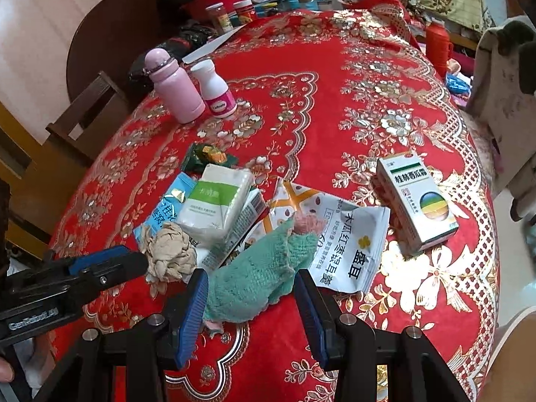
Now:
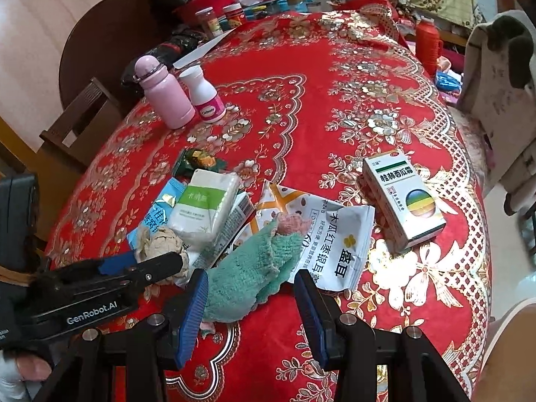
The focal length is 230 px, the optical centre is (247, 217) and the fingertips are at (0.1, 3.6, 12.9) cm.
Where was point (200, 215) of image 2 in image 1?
[211, 211]
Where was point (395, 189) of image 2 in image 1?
[410, 191]
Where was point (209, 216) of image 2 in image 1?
[221, 212]
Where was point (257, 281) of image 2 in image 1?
[271, 282]
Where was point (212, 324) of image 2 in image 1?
[221, 323]
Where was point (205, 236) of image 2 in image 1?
[216, 232]
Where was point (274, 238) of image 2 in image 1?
[290, 237]
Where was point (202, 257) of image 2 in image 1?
[212, 254]
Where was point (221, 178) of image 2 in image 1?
[234, 173]
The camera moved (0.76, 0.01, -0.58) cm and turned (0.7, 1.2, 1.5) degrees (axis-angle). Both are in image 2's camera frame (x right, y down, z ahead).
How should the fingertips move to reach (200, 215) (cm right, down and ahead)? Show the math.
Match in image 1: (211, 211)
Lens distortion: small
Without the rotation = (211, 211) rotated by (-0.7, -1.2, -1.5) degrees = (206, 215)
Shift in x = 206 - 200 = 6 px, too small to triangulate
Depth ~ 21.6 cm
Right of the camera = (x - centre x) * depth / focal length = (200 - 247) * 21.6 / 230 = -4.4 cm
Down from the camera = (y - centre y) * depth / focal length = (215 - 217) * 21.6 / 230 = -0.2 cm
From the fingertips = (right, down, depth) - fingertips = (-4.4, -0.2, 21.6) - (0.1, 3.6, 12.9) = (-4.5, -3.8, 8.7) cm
If I closed now, would that point be between the fingertips? no
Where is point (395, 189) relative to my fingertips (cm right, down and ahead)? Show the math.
Match in image 1: (410, 191)
Lens distortion: too large to triangulate
Depth ~ 19.2 cm
Right of the camera ~ 14.7 cm
Down from the camera ~ -2.8 cm
From the fingertips = (right, down, depth) - fingertips = (14.7, -2.8, 19.2) - (0.1, 3.6, 12.9) = (14.6, -6.4, 6.3) cm
If I closed now, would that point be between the fingertips? no
